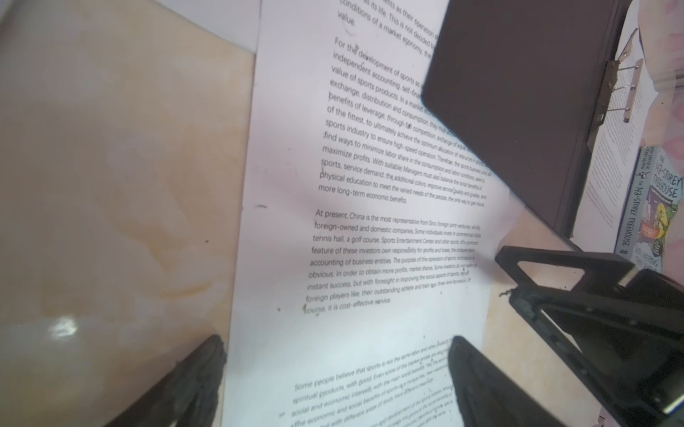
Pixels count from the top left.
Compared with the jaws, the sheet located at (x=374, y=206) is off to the right.
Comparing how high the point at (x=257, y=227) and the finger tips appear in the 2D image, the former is higher.
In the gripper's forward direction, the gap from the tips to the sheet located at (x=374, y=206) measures 5.7 cm.
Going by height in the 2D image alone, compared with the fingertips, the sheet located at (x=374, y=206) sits higher.
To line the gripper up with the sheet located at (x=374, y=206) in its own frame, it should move 2.4 cm to the right and 3.2 cm up.
